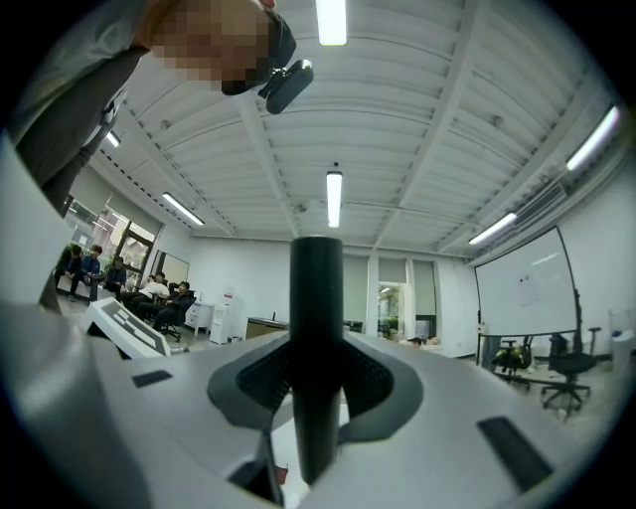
How far is the surface at x=191, y=165 from where the picture was taken?
approx. 1.72 metres
Quick one: depth of the surface at x=348, y=304?
approx. 3.29 metres
If you measured from the camera, would the surface at x=390, y=317 or the surface at x=391, y=193 be closer?
the surface at x=391, y=193
The surface at x=390, y=317 is how far from the surface at x=391, y=193?
approx. 2.63 metres
Say which is more distant from the camera: the surface at x=457, y=269 or the surface at x=310, y=192.
the surface at x=457, y=269
